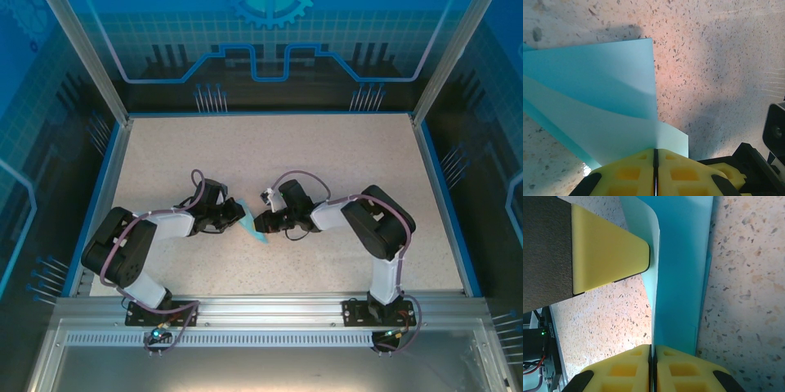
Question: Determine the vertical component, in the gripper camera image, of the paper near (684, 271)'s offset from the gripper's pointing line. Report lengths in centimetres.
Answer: 3.9 centimetres up

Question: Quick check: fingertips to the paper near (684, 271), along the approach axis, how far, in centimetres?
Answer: 2.4 centimetres

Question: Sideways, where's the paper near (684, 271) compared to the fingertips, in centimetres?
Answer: 1.8 centimetres right

